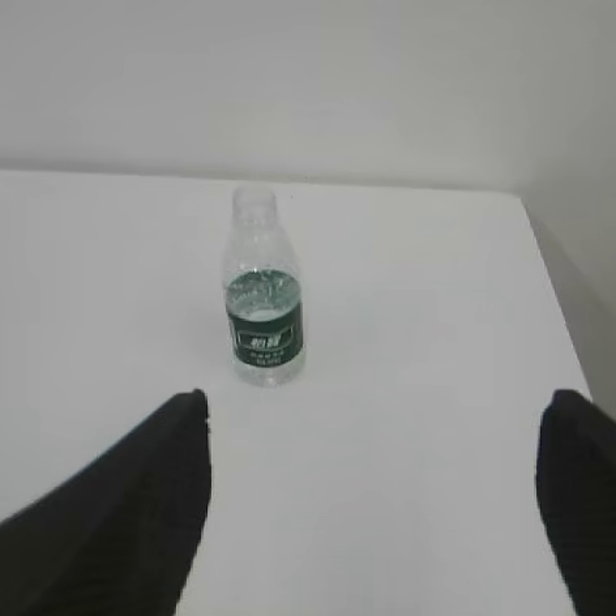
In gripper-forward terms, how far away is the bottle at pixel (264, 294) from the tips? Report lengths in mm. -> 324 millimetres
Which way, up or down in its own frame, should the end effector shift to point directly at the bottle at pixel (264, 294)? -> down
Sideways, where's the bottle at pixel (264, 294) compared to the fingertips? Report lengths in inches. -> left 2.9 inches
